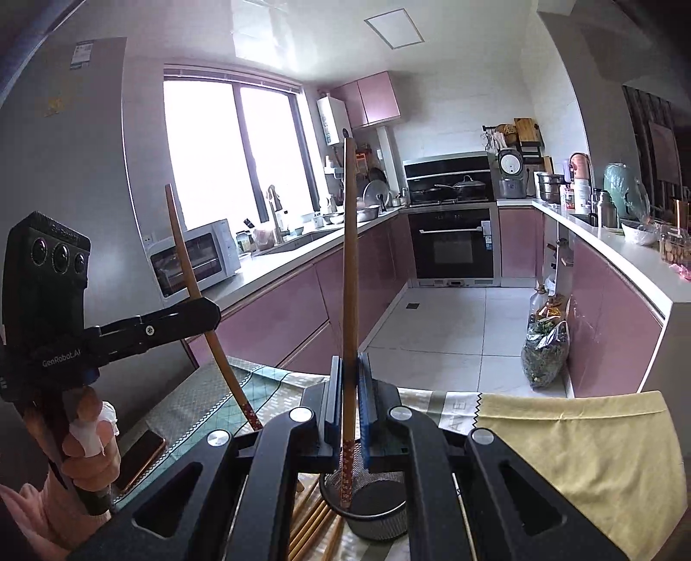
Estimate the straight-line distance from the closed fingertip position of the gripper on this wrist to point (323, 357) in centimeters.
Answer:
123.6

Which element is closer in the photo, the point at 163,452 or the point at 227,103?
the point at 163,452

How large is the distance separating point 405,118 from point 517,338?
2416 millimetres

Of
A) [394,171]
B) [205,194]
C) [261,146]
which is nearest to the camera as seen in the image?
[205,194]

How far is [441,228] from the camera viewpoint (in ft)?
7.294

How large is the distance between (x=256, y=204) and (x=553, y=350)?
81.69 inches

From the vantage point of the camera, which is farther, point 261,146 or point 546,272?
point 261,146

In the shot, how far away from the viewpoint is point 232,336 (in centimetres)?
85.6

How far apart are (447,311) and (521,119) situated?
6.936 feet

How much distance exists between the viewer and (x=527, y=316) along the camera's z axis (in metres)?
1.654

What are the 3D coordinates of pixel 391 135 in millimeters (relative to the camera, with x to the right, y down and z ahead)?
(487, -1798, 2491)

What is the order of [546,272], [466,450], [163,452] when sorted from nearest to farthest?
[466,450]
[163,452]
[546,272]

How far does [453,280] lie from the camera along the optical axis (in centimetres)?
238.3

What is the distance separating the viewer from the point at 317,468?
0.214ft

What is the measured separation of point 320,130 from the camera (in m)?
2.190

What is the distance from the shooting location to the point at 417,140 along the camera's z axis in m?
2.395

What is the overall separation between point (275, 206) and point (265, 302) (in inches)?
29.36

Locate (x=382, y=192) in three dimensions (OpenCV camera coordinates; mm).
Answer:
(334, -982, 2304)

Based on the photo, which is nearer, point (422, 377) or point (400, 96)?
point (422, 377)

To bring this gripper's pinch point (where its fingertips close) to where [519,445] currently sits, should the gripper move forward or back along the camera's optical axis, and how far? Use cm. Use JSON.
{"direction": "forward", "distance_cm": 11.1}

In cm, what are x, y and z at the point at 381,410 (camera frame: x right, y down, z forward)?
(1.2, 3.8, 8.4)

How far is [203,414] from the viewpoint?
1.381 ft

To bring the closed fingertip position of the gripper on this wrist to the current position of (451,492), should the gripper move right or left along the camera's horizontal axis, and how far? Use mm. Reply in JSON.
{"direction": "right", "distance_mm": 23}

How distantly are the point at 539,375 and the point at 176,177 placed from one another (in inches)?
88.80

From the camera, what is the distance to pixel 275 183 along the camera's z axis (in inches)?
78.20

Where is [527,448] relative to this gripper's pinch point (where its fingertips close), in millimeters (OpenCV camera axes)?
(222, 148, 102)
